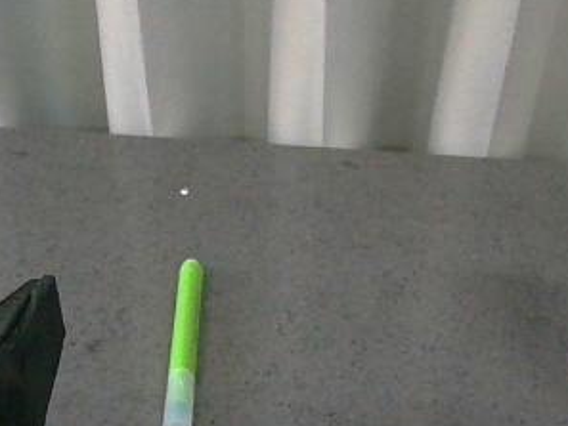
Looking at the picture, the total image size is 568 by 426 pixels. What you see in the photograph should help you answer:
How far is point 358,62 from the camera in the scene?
62.2 centimetres

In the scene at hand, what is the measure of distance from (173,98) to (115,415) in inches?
12.41

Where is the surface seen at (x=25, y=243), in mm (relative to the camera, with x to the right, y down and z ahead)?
(-185, 21, 553)

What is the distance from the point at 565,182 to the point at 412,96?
0.149m

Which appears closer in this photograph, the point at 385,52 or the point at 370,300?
the point at 370,300

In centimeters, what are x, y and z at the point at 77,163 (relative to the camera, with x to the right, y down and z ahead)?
(-17.4, -4.3, 64.4)

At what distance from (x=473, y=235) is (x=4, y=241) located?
13.58 inches

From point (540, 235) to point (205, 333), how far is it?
0.883ft

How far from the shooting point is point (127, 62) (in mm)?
637

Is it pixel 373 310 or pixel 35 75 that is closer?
pixel 373 310

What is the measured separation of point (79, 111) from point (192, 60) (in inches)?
5.37

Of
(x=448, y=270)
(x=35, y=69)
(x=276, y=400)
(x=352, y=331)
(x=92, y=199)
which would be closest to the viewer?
(x=276, y=400)

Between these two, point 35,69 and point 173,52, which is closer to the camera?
point 173,52

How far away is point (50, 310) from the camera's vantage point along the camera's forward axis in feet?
0.327

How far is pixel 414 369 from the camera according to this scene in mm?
467

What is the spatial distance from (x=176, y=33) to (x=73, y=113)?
15.3 cm

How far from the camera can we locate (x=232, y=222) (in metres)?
0.580

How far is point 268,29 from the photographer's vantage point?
0.628 meters

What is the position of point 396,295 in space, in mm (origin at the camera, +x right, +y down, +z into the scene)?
(76, 55, 520)

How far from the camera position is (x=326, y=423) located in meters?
0.433

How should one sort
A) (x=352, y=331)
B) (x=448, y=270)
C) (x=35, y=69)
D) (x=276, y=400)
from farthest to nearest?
(x=35, y=69)
(x=448, y=270)
(x=352, y=331)
(x=276, y=400)

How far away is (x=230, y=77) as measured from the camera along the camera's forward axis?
0.681 metres

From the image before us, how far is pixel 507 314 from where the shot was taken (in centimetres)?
50.9
